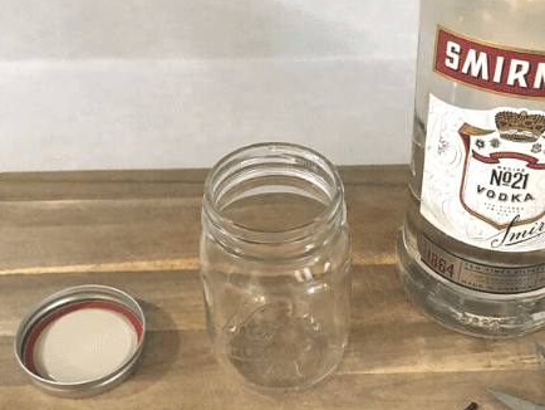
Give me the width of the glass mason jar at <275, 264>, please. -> About 78 millimeters across.
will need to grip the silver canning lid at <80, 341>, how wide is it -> Best guess: 69 millimeters.
